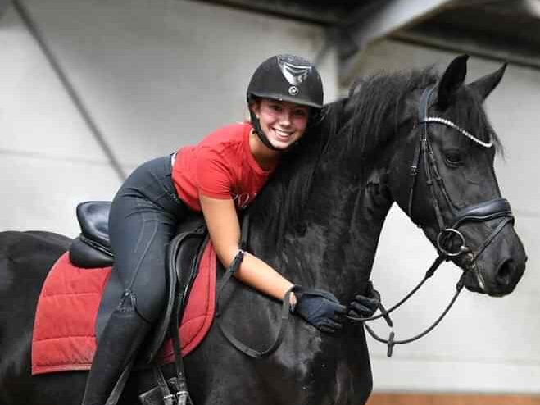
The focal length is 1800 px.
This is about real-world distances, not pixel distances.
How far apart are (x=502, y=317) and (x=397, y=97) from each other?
34.8ft

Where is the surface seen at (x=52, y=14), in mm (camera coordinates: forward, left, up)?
(12681, 1533, 1328)

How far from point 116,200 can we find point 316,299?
98 cm

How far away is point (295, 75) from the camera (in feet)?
19.1

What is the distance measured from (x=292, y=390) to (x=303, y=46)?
9.44 m

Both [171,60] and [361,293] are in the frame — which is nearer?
[361,293]

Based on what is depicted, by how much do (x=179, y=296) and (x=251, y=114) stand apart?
2.14 ft

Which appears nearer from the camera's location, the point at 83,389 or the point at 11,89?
the point at 83,389

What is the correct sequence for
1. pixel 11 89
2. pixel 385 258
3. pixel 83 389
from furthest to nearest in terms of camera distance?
pixel 385 258
pixel 11 89
pixel 83 389

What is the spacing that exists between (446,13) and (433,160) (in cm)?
1047

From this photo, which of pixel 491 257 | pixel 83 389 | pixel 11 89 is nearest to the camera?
pixel 491 257

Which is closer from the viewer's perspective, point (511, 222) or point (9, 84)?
point (511, 222)

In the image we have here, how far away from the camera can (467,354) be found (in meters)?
15.8

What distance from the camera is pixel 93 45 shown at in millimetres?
12940

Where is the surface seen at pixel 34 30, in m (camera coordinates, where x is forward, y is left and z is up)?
(12.48, 1.64, 1.19)

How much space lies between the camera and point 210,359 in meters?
5.85

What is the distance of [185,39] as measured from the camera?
13.7 m

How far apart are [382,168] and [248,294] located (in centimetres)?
61

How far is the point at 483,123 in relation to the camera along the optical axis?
5.62 m

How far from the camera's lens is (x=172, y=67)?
13.5 meters

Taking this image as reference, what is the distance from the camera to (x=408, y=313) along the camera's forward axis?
49.7ft

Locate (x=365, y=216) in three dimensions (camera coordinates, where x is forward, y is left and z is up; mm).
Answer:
(5962, -315, -48)

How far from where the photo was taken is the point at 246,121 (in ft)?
20.3
